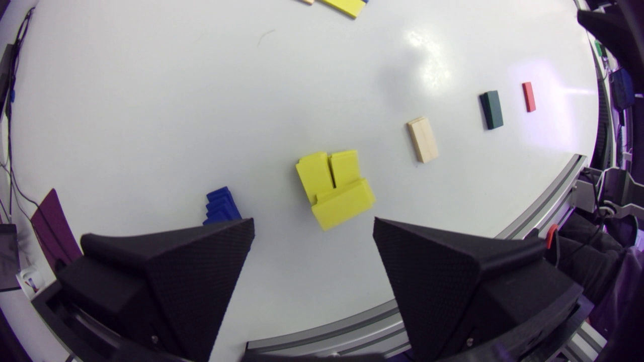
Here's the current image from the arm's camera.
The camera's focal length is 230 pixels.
How far into the scene is the point at (399, 195), counting from the camera?
a: 36.6 centimeters
b: 20.8 centimeters
Answer: b: 20.8 centimeters
Are the camera and the point at (221, 265) less than 5 centimeters apart?
a: Yes
b: No
Answer: b: No
How far are the point at (417, 24) and the point at (273, 200) from each other?
a: 5.2 centimeters
b: 10.8 centimeters
c: 22.4 centimeters
d: 2.5 centimeters
Answer: c: 22.4 centimeters
Tell me the distance from the camera to the point at (273, 200).
a: 42.4 centimeters
b: 20.2 centimeters
c: 89.4 centimeters
d: 9.6 centimeters
Answer: b: 20.2 centimeters
What's the depth to the point at (346, 39)?
a: 18.2 centimeters
b: 26.6 centimeters
Answer: a: 18.2 centimeters
How far from the camera would you say the point at (417, 24) is?
a: 8.3 centimeters
b: 18.1 centimeters
c: 3.8 centimeters
Answer: b: 18.1 centimeters
